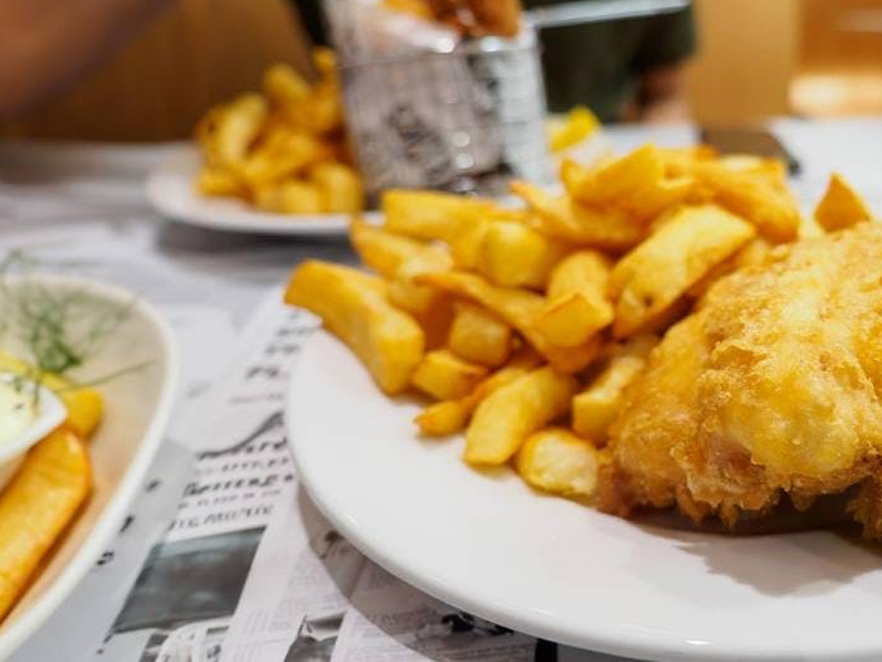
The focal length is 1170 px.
depth at the pile of golden chips @ 549,295 (cm): 37.6
depth at the surface at 242,548 (cm): 34.3
depth at the surface at 716,449 (cm): 29.1
depth at the battered fish fillet (cm): 28.6
